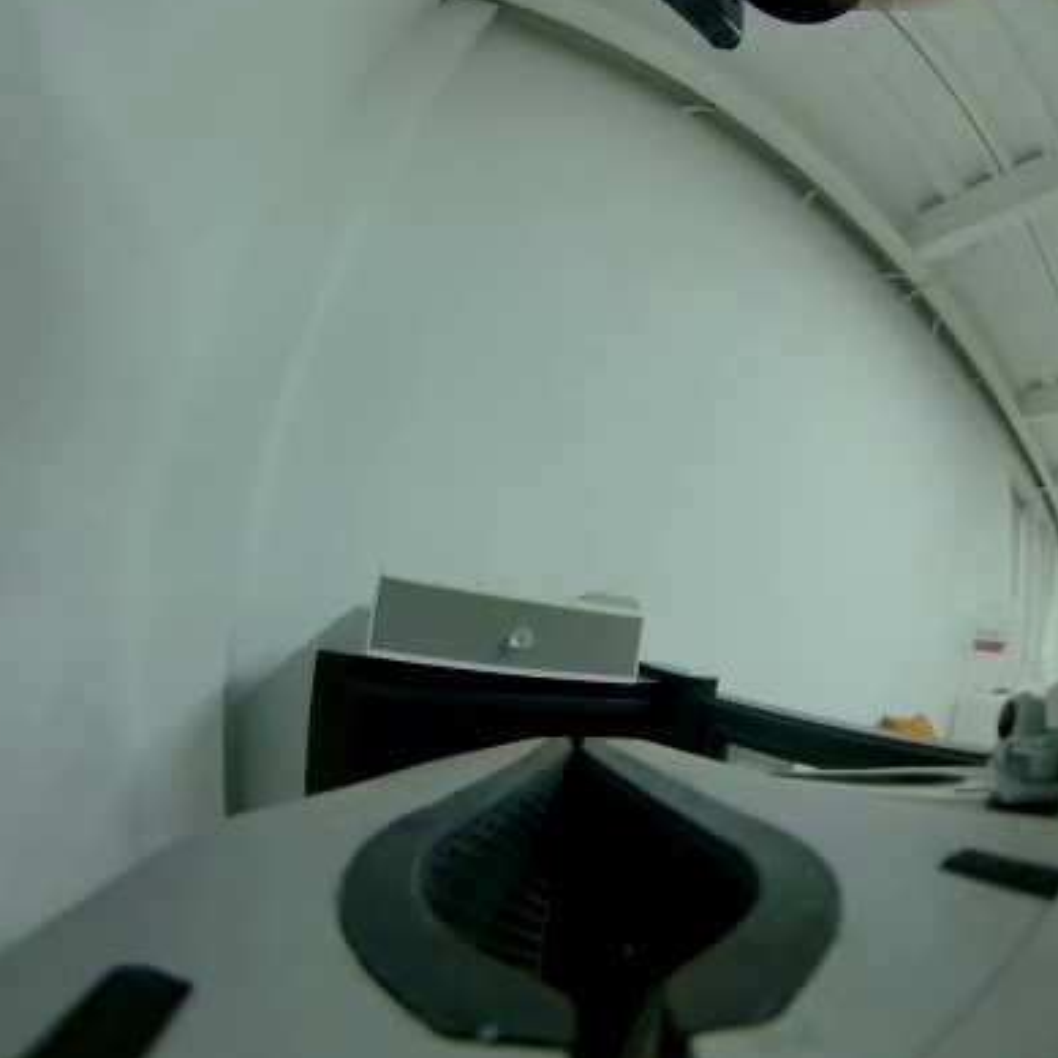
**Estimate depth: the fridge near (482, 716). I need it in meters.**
0.340m.

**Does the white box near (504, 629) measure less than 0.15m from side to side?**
Yes.

